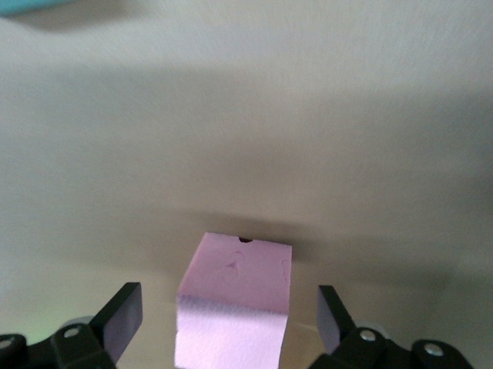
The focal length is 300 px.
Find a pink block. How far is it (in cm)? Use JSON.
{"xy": [235, 300], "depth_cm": 15.4}
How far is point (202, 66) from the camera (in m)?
0.163
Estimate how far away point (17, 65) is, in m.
0.178
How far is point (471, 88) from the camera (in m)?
0.149
